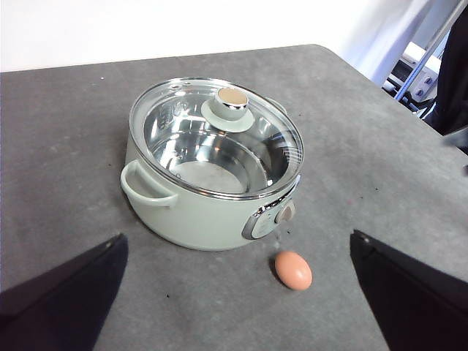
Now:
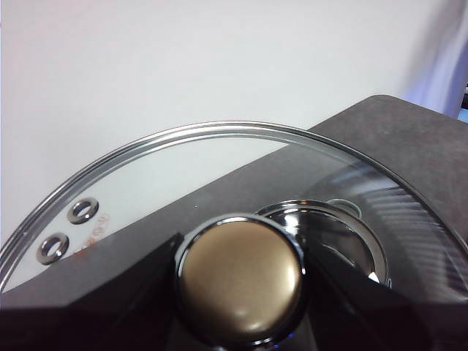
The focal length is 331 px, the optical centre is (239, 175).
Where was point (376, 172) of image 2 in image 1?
moved
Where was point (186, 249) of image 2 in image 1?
moved
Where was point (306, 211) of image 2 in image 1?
hidden
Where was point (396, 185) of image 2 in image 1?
moved
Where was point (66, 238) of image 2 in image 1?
moved
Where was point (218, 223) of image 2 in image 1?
moved
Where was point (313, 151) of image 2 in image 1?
moved
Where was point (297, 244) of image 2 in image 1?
on the gripper
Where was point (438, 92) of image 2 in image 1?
[365, 71]
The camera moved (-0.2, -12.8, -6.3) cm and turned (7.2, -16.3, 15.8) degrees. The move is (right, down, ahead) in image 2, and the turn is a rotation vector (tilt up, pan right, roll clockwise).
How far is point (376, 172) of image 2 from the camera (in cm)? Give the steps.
Match in image 1: it moved, so can't triangulate
Estimated depth ≈ 18.5 cm
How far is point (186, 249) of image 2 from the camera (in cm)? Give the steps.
Match in image 1: it moved, so can't triangulate
Estimated depth ≈ 10.5 cm
